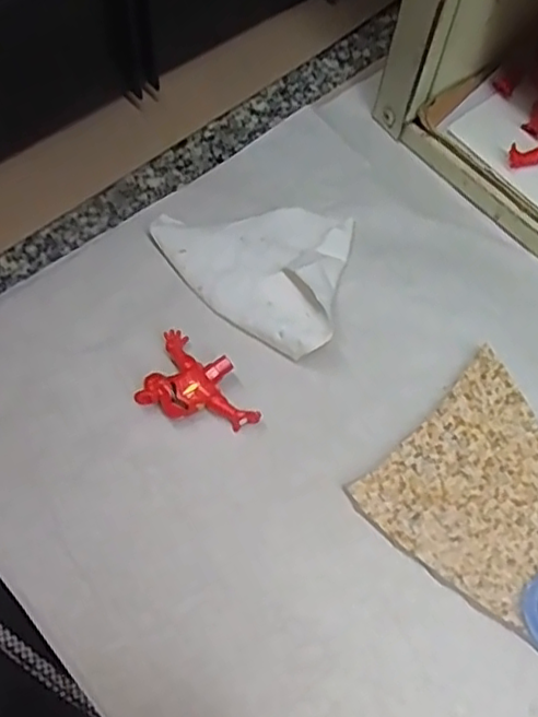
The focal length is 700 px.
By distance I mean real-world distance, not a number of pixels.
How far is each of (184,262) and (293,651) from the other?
0.520 feet

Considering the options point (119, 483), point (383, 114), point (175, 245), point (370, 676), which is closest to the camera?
point (370, 676)

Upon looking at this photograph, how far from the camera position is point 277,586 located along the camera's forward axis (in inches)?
9.92

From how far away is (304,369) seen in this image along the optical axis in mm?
287

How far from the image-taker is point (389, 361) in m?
0.29

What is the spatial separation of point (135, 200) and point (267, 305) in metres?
0.08

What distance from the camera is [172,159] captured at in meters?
0.32

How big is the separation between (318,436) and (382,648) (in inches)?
3.15

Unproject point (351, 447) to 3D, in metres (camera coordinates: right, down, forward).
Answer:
(0.033, 0.035, 0.275)

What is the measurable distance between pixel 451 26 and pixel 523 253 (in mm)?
102

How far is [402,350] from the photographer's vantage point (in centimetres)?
29.4

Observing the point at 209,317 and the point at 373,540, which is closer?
the point at 373,540

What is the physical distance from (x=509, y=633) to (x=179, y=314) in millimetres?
174

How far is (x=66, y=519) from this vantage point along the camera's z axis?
0.26 metres

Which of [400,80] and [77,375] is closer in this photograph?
[77,375]

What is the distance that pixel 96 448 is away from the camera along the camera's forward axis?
269mm

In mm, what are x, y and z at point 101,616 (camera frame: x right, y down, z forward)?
(-58, 90, 244)

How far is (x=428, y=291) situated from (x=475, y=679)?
154mm

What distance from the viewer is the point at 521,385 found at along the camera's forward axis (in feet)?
0.93

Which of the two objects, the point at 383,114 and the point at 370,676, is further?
the point at 383,114

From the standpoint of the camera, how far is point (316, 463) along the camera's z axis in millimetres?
272

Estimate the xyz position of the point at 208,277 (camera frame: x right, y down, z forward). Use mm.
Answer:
(-26, -35, 294)

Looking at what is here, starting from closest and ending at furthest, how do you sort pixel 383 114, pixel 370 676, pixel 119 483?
pixel 370 676 < pixel 119 483 < pixel 383 114
